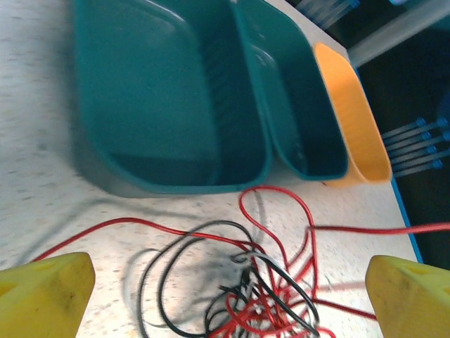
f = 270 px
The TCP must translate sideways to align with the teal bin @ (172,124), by 0.056m left.
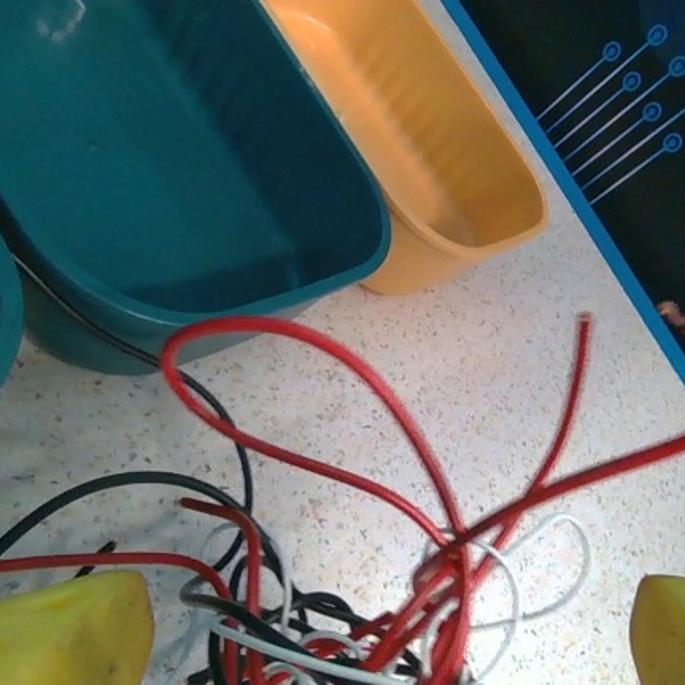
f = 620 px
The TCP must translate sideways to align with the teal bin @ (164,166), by 0.111m left.
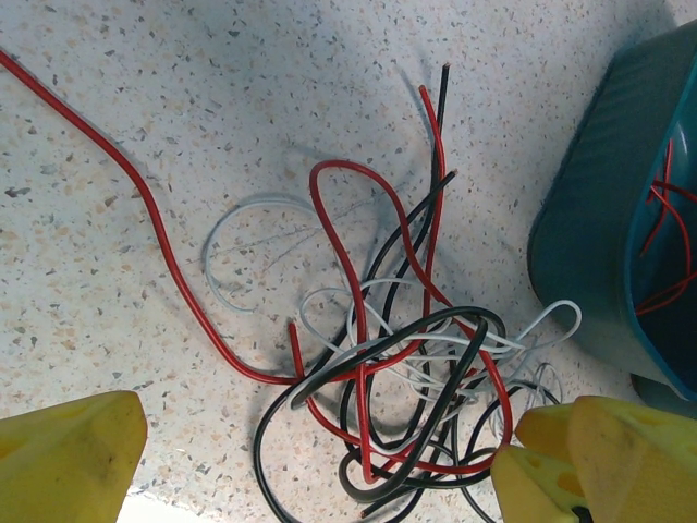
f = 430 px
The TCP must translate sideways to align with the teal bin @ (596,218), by 0.130m right.
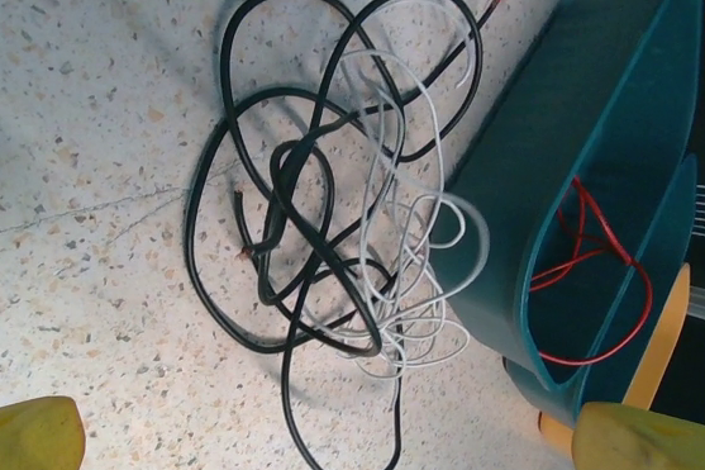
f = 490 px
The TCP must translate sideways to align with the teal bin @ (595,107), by 0.130m right.
